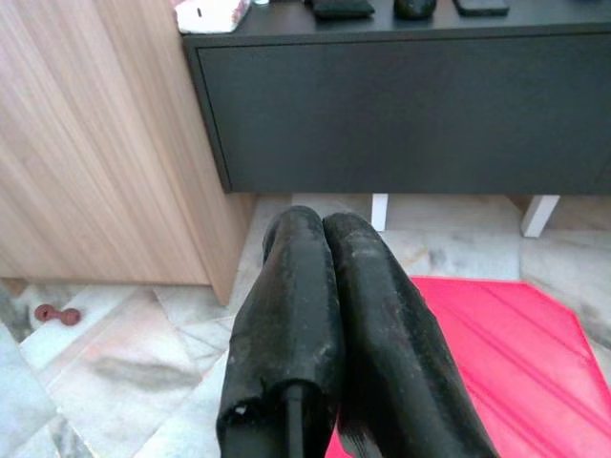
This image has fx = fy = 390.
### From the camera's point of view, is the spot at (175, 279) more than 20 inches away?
Yes.

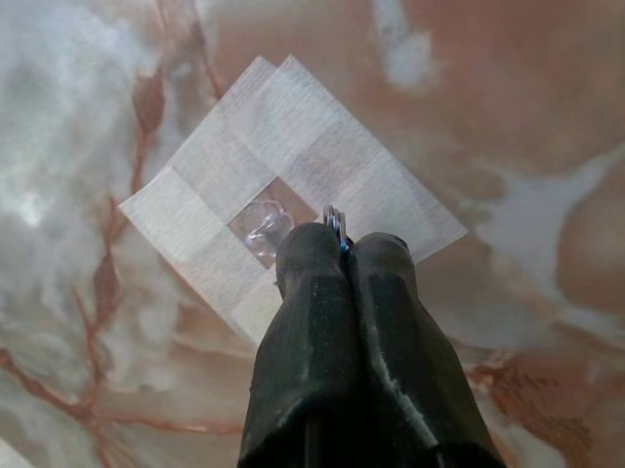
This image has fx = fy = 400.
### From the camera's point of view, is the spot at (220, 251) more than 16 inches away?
No.

